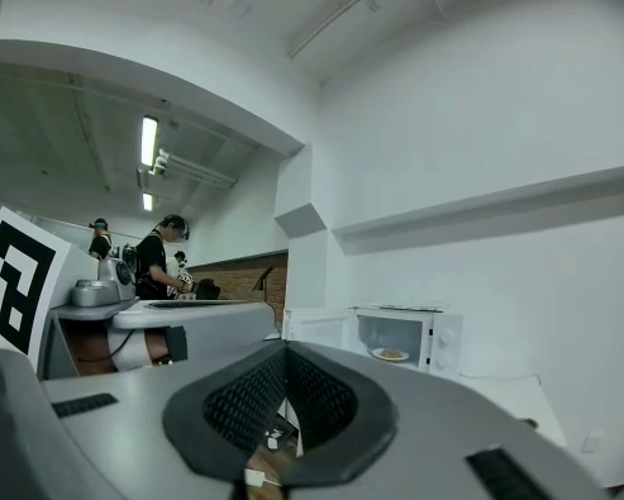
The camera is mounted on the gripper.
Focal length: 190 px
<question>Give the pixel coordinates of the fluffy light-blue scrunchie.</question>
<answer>I can't find the fluffy light-blue scrunchie in this picture.</answer>
